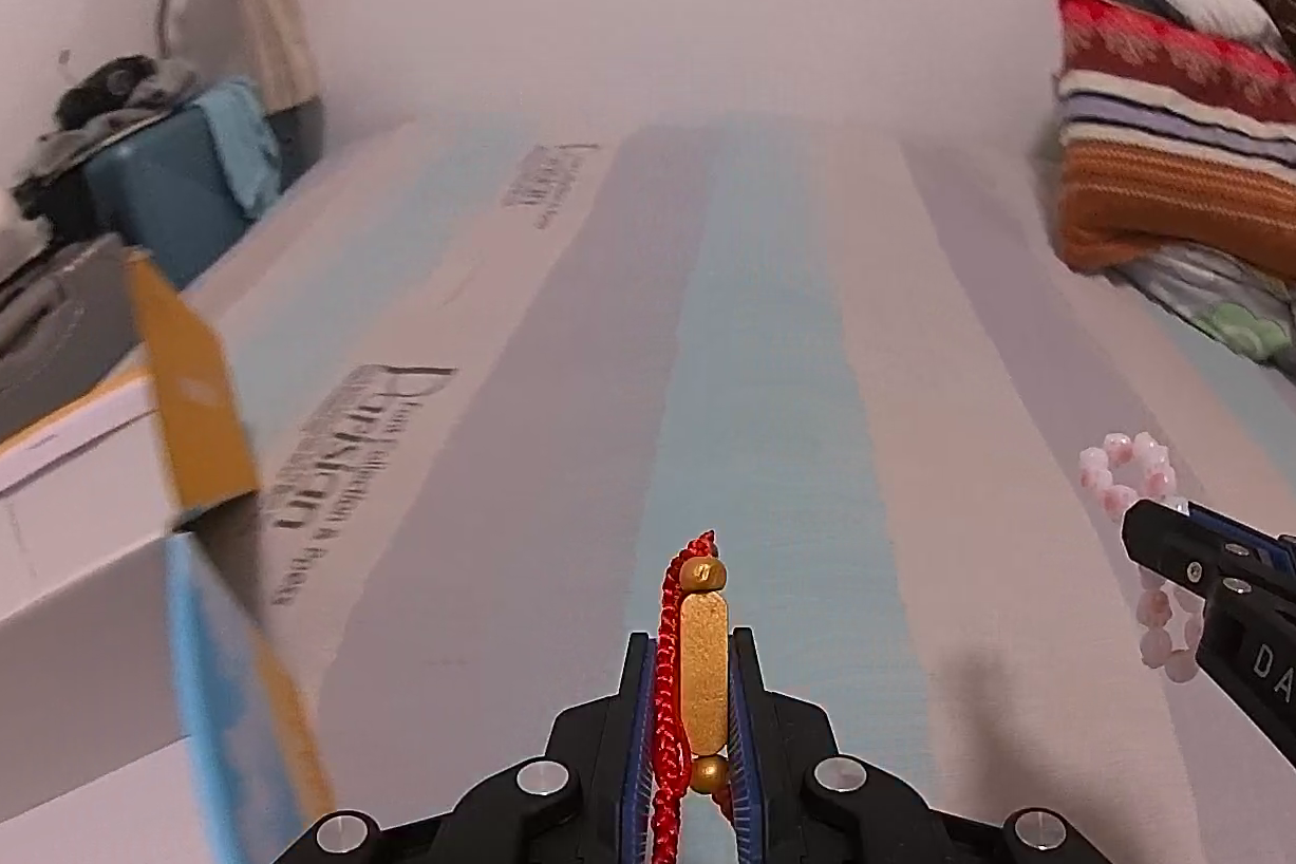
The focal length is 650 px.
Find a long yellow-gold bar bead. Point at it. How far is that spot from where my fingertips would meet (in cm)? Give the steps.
Where the fingertips would meet: pixel (685, 672), depth ≈ 13.1 cm
Long yellow-gold bar bead: pixel (700, 611), depth ≈ 11.3 cm
Ahead = object depth − fingertip depth = 11.3 − 13.1 = -1.8 cm
Right of the fingertips ≈ 0.3 cm
Down from the fingertips ≈ -1.6 cm
Distance = √(ahead² + right² + down²) = √((-1.8)² + 0.3² + (-1.6)²) = 2.4 cm
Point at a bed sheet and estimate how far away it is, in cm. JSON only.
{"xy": [524, 358], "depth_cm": 51.9}
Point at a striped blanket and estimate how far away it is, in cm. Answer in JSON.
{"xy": [1187, 134], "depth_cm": 53.1}
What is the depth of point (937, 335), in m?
0.561
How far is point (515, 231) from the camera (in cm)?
72.0
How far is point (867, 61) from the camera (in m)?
0.883
